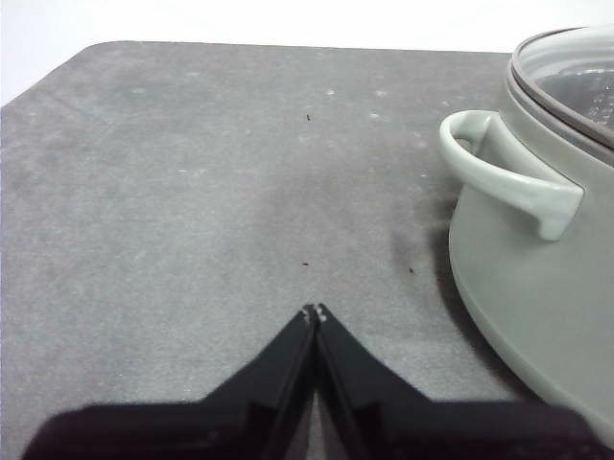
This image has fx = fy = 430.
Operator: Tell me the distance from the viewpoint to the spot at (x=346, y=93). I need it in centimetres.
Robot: 55.7 centimetres
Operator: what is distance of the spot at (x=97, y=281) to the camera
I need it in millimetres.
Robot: 284 millimetres
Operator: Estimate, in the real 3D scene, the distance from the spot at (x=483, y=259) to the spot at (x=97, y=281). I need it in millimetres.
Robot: 236 millimetres
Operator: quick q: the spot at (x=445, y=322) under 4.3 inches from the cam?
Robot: No
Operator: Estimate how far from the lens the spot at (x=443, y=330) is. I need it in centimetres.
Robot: 26.1 centimetres
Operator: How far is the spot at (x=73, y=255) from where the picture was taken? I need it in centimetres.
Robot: 30.3 centimetres
